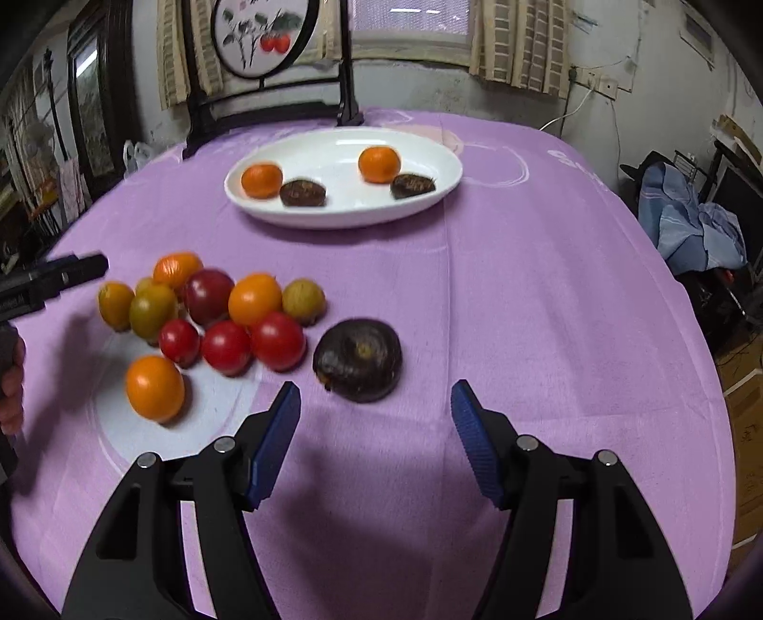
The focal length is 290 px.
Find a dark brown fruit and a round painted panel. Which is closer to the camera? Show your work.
Dark brown fruit: at (357, 360), depth: about 13.4 cm
Round painted panel: at (267, 71), depth: about 36.7 cm
Comparison: 13.4 < 36.7
Answer: dark brown fruit
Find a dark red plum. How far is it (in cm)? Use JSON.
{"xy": [208, 294], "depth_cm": 16.0}
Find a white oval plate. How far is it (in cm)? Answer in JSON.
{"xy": [448, 186], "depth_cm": 23.2}
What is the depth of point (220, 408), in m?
0.142
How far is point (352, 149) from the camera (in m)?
0.352
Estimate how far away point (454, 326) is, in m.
0.176
